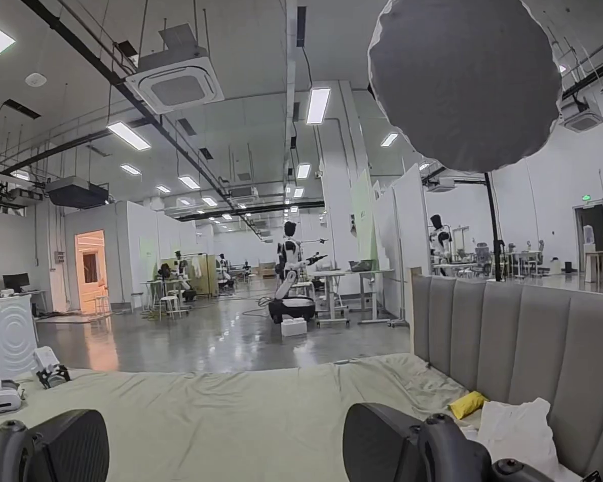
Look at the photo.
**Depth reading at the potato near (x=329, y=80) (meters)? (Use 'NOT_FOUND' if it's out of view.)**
NOT_FOUND

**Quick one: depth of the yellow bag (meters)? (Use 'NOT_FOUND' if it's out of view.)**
0.67 m

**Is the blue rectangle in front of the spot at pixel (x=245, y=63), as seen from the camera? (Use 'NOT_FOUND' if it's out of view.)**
NOT_FOUND

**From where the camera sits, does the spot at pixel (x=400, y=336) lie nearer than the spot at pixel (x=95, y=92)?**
Yes

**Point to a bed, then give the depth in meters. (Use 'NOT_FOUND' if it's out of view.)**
(x=218, y=457), 0.54 m

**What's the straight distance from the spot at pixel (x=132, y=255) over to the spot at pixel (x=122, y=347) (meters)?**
3.89 m

